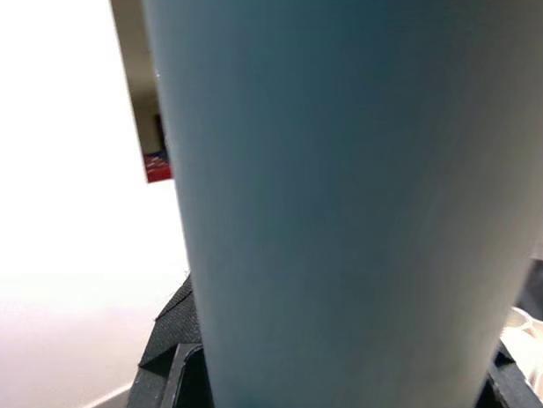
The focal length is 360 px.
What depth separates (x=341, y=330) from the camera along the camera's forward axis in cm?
5.2

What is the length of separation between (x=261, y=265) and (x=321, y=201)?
13mm

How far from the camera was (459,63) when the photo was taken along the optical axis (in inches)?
1.42

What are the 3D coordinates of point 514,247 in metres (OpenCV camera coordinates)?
(0.034, 0.006, 0.049)

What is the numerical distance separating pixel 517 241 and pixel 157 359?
0.062 metres

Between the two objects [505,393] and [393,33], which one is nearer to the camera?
[393,33]

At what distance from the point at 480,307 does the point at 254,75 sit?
0.151ft

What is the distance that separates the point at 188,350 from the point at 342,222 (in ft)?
0.135

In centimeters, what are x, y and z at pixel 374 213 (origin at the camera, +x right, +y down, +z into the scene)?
(1.2, 0.1, 4.3)

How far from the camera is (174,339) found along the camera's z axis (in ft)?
0.226

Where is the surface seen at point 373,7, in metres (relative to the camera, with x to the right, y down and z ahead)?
(0.010, -0.019, 0.033)

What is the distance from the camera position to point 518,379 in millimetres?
65

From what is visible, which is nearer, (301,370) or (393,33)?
(393,33)

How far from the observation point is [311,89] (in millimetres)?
38

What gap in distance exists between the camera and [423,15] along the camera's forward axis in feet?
0.110

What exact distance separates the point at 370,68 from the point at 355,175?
0.012 m

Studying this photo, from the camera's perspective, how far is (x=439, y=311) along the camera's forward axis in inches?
1.98

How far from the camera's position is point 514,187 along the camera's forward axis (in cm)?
4.3

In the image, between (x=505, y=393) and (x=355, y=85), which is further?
(x=505, y=393)

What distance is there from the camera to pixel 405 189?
0.041m
